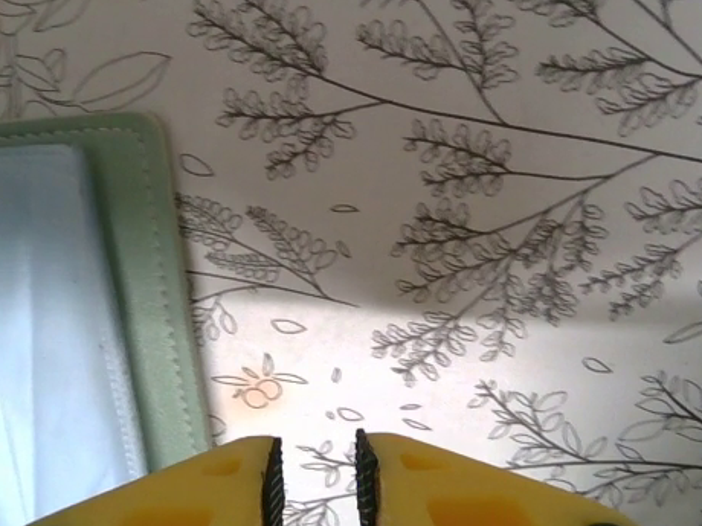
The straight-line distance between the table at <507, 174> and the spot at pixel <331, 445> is 68 millimetres.
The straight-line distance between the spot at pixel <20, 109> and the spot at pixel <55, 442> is 70 millimetres.
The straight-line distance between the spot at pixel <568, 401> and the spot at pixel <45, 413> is 108 millimetres.
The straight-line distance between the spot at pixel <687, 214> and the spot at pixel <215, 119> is 87 millimetres.
